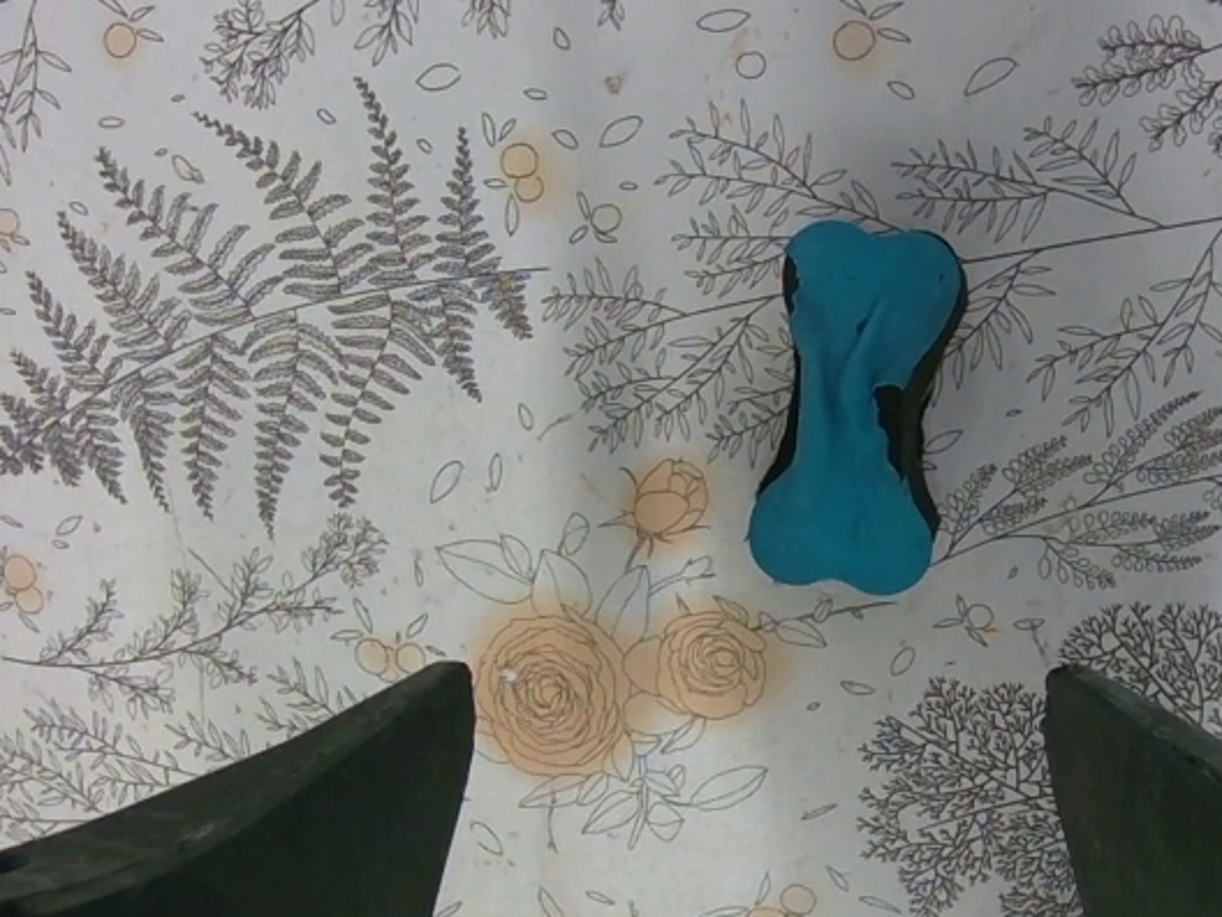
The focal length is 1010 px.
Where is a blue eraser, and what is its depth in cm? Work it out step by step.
Location: (852, 413)
Edges: (835, 579), (881, 232)
Span in the image = sqrt((881 - 835)^2 + (579 - 232)^2) = 350 px
Physical span: about 6.9 cm
Depth = focal length * physical span / span in the image = 1010 * 6.9 / 350 = 19.9 cm
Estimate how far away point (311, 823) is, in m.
0.097
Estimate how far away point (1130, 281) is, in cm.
20.8
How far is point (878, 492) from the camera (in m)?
0.199
